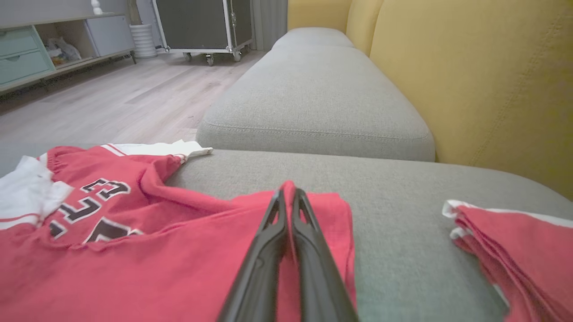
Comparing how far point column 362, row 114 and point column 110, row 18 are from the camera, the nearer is point column 362, row 114.
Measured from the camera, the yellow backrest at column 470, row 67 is 0.43 m away.
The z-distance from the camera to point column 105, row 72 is 2.16 m.
